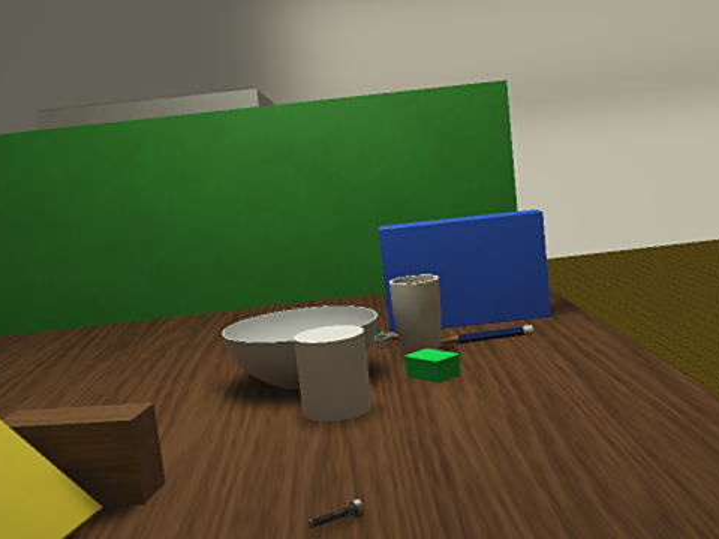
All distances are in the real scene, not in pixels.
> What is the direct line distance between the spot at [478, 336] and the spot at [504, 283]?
9.5cm
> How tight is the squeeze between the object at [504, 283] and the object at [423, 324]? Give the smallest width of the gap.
7.6cm
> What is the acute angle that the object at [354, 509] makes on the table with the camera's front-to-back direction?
62°
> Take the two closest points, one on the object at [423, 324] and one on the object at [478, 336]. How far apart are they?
1.2cm
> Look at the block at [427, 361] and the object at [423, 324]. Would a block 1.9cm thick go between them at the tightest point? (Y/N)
Y
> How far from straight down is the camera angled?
82°
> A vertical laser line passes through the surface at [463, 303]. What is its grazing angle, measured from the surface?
0°
